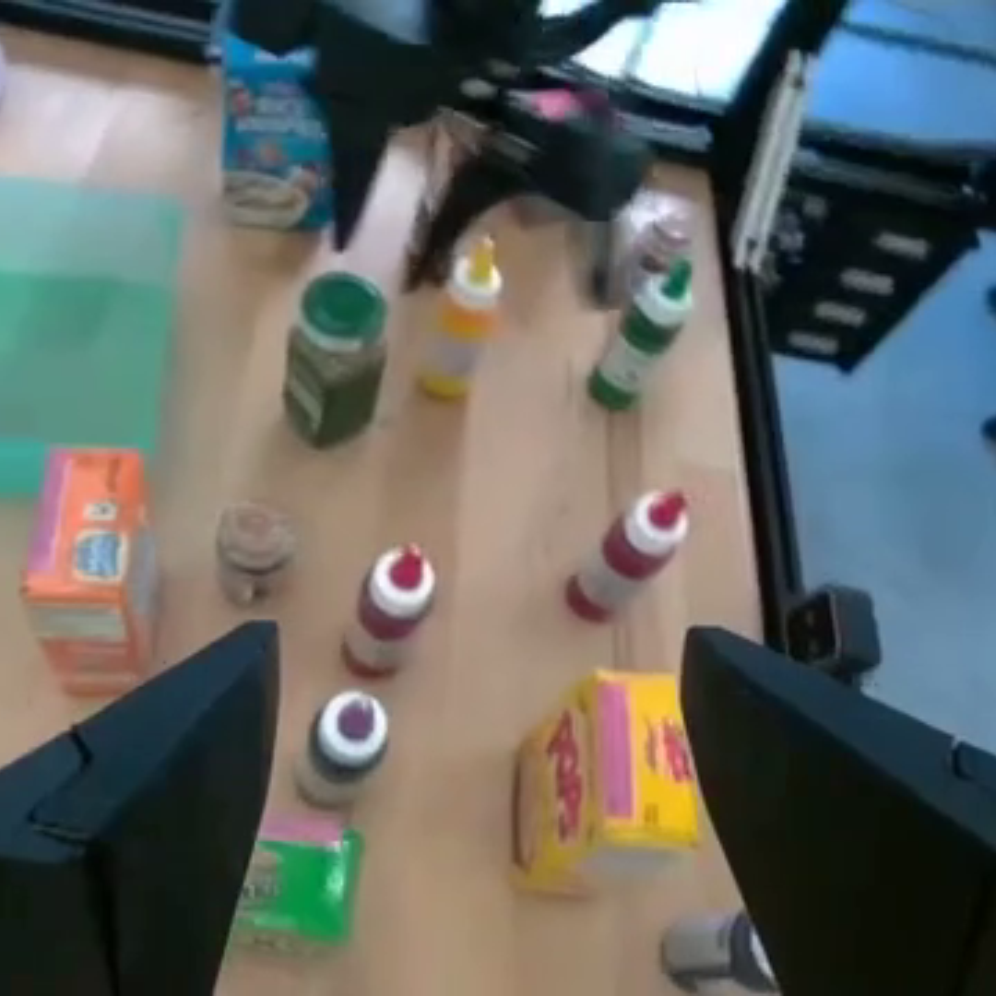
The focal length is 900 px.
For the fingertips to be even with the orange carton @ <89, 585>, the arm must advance 8.6in.
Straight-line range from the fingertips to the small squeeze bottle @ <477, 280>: 16.4in.
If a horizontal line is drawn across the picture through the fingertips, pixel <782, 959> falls below it.
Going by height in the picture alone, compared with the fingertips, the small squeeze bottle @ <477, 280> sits higher.
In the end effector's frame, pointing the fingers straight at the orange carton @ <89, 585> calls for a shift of 5.1in to the left and 3.6in down.
